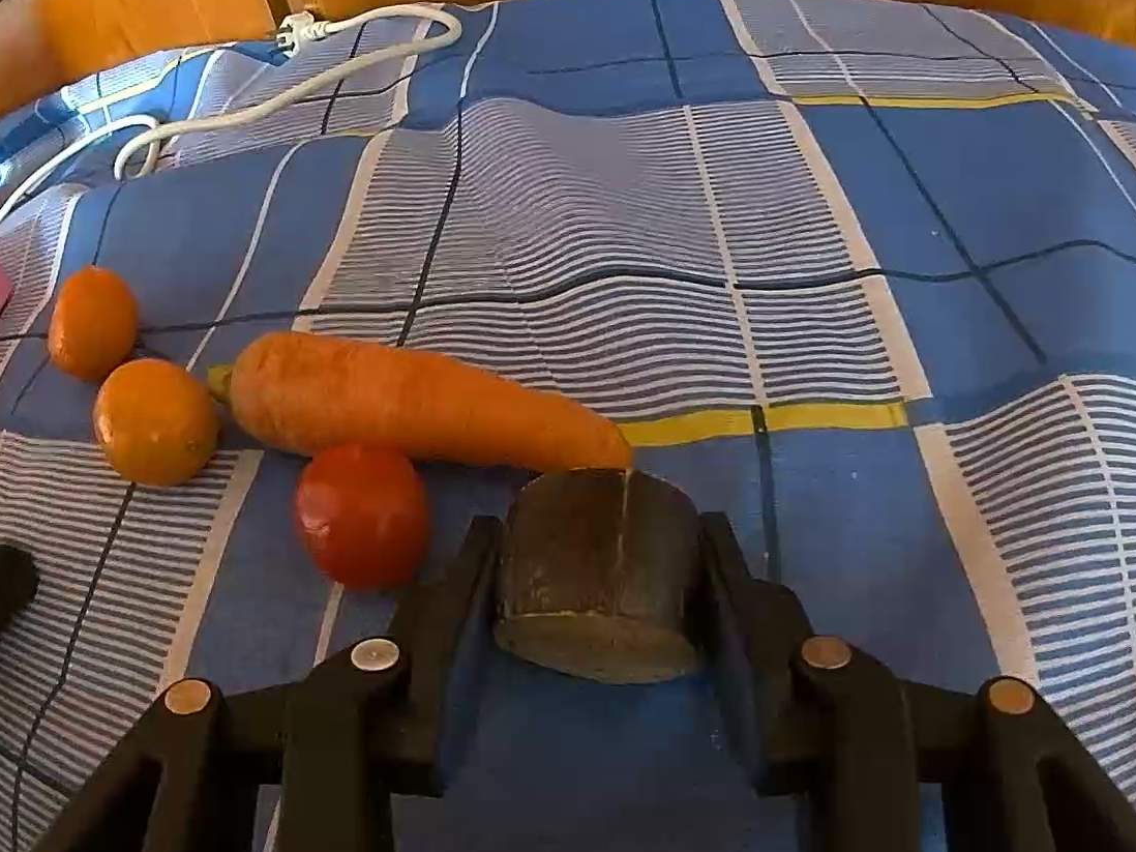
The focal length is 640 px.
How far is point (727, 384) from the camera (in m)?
0.148
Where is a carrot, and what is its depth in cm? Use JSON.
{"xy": [412, 403], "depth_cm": 12.6}
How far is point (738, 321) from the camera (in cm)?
16.1
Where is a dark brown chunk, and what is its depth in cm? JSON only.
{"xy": [596, 587], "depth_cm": 8.8}
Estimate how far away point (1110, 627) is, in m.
0.089
